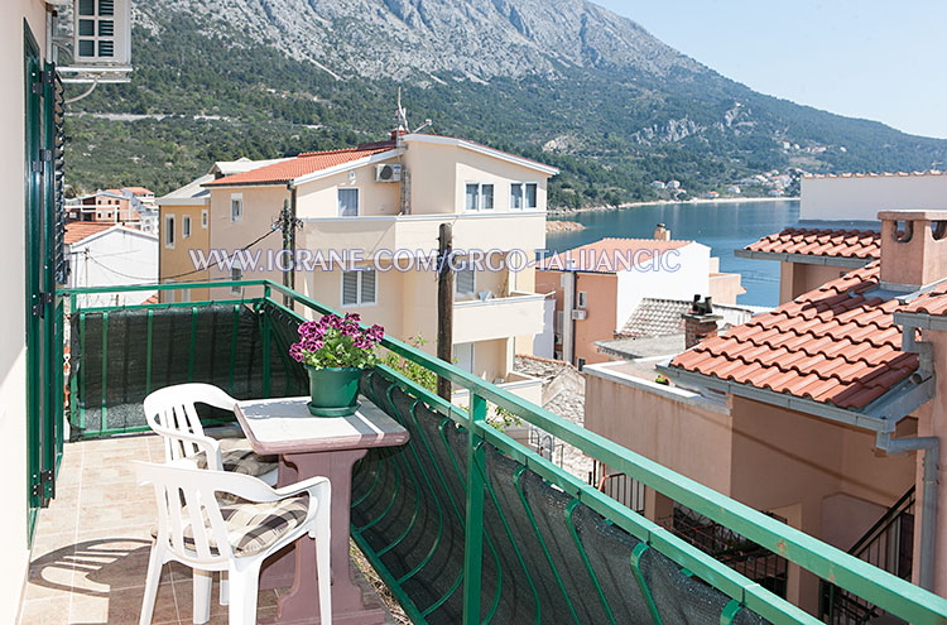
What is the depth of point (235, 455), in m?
3.480
